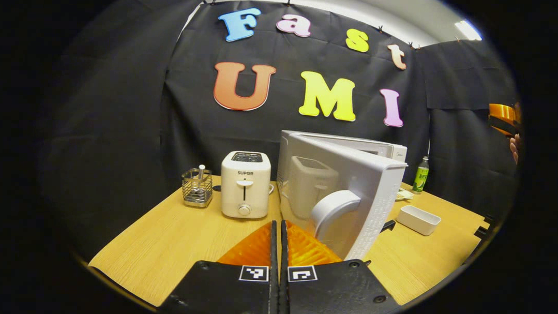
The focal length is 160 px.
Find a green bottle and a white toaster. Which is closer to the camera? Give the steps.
Green bottle: at (422, 170), depth ≈ 55.7 cm
White toaster: at (245, 165), depth ≈ 36.3 cm
Depths: 36.3 < 55.7
Closer: white toaster
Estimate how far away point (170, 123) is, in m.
0.658
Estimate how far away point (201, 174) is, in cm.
38.2
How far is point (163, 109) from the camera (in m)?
0.626
